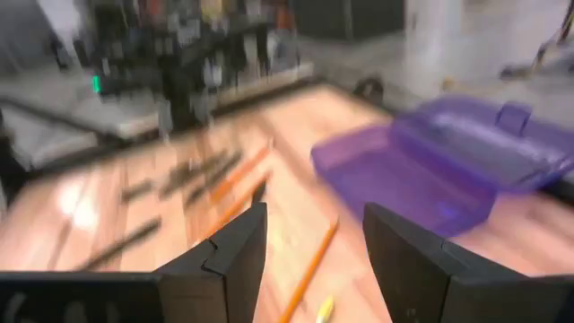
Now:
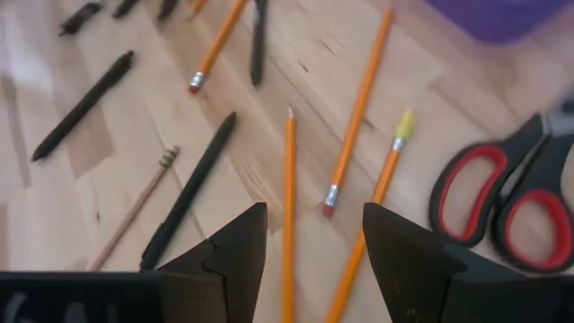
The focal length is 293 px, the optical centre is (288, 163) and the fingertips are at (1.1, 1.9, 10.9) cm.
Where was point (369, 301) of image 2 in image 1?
out of view
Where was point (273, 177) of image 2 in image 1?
out of view
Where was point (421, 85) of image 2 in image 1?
[346, 281]
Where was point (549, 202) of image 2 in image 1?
out of view
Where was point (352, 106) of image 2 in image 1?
[295, 289]
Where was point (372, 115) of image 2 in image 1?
[307, 298]
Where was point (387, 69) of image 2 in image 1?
[325, 266]
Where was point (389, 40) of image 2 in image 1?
[331, 245]
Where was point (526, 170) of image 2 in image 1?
out of view
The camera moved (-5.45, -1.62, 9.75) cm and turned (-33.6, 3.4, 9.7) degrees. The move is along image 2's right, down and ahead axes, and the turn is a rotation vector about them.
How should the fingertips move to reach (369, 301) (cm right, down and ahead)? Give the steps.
In image 1: out of view, so can't triangulate
Estimated depth: about 17.3 cm
Right of the camera = (x - centre x) * depth / focal length = (369 - 288) * 17.3 / 293 = 4.8 cm
Down from the camera = (y - centre y) * depth / focal length = (301 - 163) * 17.3 / 293 = 8.1 cm
Offset = (right, down, depth) - fingertips = (4.8, 8.1, 17.3) - (1.1, 1.9, 10.9) = (3.7, 6.2, 6.4) cm
Between the fingers? no
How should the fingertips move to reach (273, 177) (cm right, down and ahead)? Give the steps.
In image 1: out of view, so can't triangulate
Estimated depth: about 21.7 cm
Right of the camera = (x - centre x) * depth / focal length = (273 - 288) * 21.7 / 293 = -1.1 cm
Down from the camera = (y - centre y) * depth / focal length = (177 - 163) * 21.7 / 293 = 1.0 cm
Offset = (right, down, depth) - fingertips = (-1.1, 1.0, 21.7) - (1.1, 1.9, 10.9) = (-2.2, -0.9, 10.8) cm
Between the fingers? no
